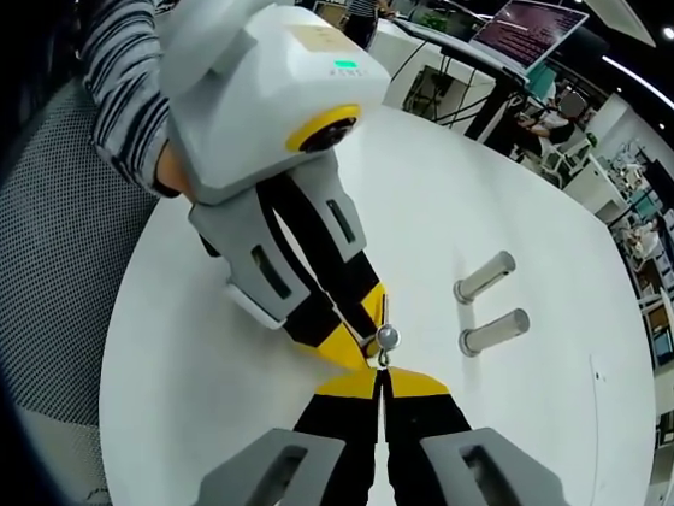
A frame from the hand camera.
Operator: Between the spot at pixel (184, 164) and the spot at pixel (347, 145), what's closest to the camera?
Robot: The spot at pixel (184, 164)
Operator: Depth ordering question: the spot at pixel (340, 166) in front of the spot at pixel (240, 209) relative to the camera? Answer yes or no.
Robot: No
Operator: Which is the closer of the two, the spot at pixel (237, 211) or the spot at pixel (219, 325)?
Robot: The spot at pixel (237, 211)
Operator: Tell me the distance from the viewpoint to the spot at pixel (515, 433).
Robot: 0.148 metres
